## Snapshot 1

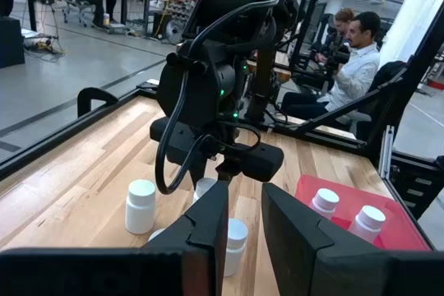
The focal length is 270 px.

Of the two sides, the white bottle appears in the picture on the left.
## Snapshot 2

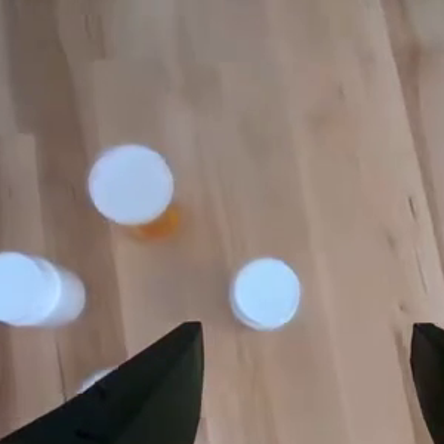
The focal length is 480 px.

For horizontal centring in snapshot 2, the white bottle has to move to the right.
